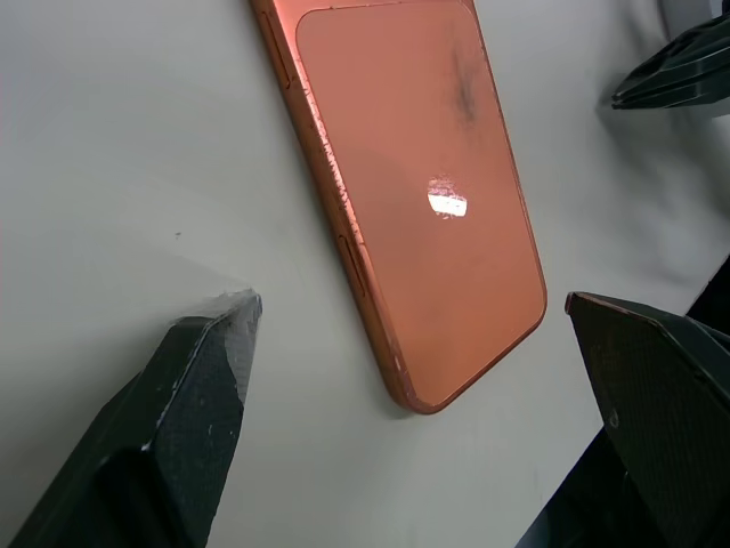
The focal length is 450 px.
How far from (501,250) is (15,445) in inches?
5.08

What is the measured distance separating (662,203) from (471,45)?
15.2 centimetres

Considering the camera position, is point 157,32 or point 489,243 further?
point 489,243

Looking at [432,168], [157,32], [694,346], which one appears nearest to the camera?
[694,346]

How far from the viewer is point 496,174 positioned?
5.57 inches

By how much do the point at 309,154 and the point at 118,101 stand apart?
0.04 metres

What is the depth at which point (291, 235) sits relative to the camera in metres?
0.11

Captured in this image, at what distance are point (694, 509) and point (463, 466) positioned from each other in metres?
0.09

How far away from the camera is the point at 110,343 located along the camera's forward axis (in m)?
0.09

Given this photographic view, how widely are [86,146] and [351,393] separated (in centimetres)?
8.3

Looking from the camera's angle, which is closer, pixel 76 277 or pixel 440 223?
pixel 76 277

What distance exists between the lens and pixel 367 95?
112mm

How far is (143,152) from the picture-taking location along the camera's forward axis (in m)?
0.09

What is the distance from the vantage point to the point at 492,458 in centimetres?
15.1

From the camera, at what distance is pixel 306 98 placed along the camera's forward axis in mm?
103

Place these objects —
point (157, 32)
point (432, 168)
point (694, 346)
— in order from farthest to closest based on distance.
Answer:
point (432, 168) > point (157, 32) > point (694, 346)

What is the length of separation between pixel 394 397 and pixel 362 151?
0.07 m

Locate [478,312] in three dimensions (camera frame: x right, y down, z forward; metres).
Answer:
(0.035, 0.011, 0.137)

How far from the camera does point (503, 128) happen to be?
0.14 m

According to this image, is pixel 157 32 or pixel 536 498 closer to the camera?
pixel 157 32

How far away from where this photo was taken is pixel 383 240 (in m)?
0.12

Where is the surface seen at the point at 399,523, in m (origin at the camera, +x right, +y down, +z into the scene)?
(0.010, 0.072, 0.130)

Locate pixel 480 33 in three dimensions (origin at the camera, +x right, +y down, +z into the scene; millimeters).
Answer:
(36, -75, 137)
